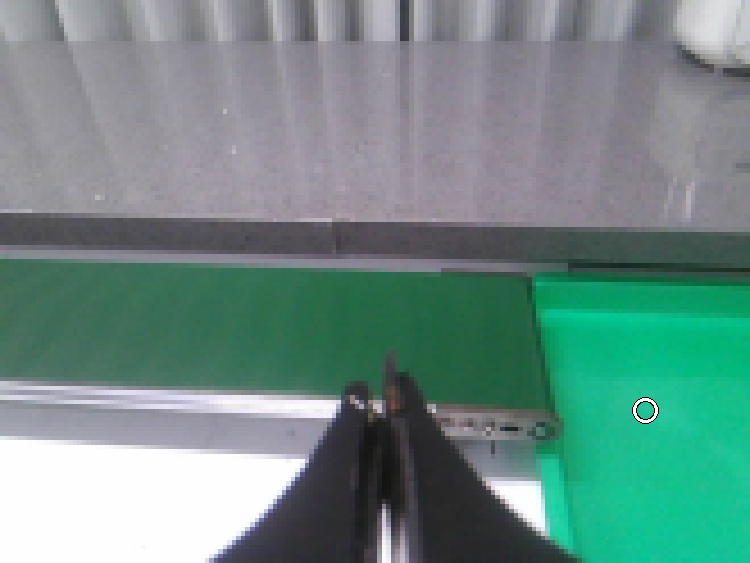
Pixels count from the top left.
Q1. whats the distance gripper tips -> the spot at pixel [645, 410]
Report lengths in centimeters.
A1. 42.2 cm

